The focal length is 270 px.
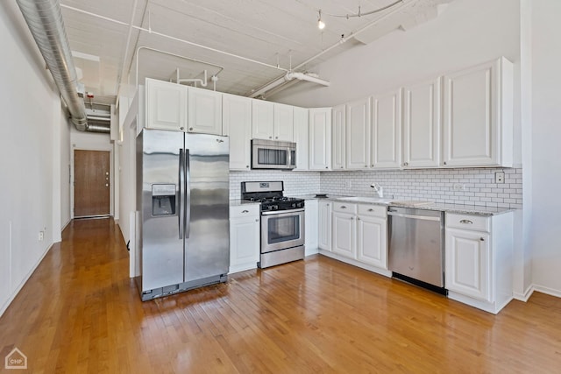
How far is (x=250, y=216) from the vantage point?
12.4ft

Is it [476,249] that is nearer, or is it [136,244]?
[476,249]

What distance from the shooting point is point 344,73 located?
4.59 meters

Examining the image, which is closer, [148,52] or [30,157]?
[30,157]

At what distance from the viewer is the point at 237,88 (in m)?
6.18

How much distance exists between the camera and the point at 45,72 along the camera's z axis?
14.7 feet

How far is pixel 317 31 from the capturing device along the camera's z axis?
3822 mm

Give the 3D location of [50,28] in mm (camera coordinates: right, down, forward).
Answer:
(-2271, -1566, 2693)

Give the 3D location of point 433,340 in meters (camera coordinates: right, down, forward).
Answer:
(1.20, 1.20, 2.14)

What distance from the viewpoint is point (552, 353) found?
1982mm

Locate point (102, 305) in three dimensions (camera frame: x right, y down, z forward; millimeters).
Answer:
(-1797, 1192, 2748)

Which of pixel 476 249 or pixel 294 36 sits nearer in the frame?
pixel 476 249

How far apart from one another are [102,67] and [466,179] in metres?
5.97

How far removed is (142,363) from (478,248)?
2.99 metres

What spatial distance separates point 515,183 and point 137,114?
435 cm

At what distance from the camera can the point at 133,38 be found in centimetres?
392

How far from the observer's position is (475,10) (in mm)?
3045

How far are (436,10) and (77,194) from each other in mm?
9642

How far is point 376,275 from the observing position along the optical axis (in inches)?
140

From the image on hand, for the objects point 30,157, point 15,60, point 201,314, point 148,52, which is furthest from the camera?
point 148,52

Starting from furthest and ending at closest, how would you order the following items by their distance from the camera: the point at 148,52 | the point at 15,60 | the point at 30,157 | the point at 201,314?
the point at 148,52 > the point at 30,157 > the point at 15,60 > the point at 201,314

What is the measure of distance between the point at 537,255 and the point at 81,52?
22.3ft

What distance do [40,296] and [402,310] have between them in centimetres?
376
